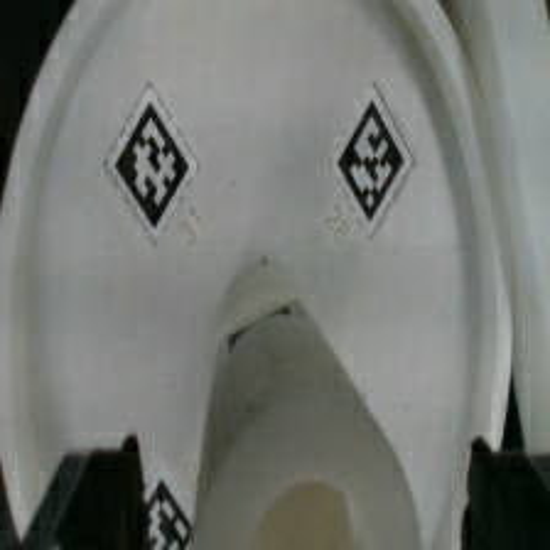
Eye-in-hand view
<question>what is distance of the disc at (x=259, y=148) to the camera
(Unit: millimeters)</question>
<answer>About 152 mm.</answer>
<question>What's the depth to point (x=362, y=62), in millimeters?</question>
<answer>About 154 mm.</answer>
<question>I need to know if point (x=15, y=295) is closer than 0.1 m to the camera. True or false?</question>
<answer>False.</answer>
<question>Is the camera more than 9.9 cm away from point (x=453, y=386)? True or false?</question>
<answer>True.</answer>
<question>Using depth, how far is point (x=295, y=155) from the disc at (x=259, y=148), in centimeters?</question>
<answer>About 1.5 cm.</answer>
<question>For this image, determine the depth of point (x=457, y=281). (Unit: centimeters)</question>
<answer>About 16.7 cm.</answer>
